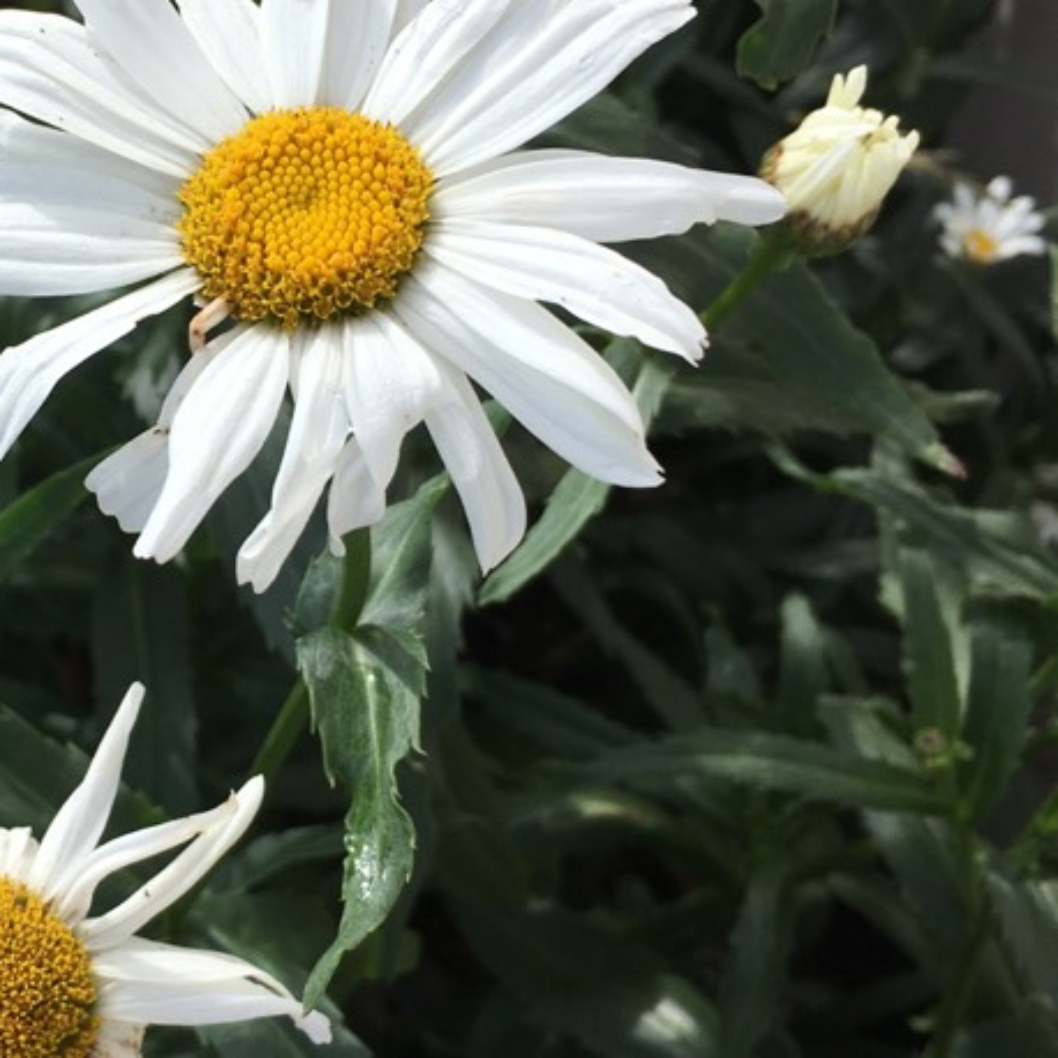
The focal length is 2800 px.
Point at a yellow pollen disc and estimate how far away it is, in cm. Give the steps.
Pixel: (306, 215)
Opposite edges: (183, 248), (430, 181)
Size in the image = √((430 − 183)² + (248 − 181)²) = 256 px
True size ≈ 2.6 cm
Distance = focal length × true size / size in the image = 2800 × 2.6 / 256 = 28.4 cm
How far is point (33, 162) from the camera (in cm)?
28.6
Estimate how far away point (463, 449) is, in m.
0.268
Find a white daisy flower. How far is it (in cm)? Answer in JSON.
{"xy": [308, 211], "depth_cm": 27.9}
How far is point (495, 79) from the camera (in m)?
0.282
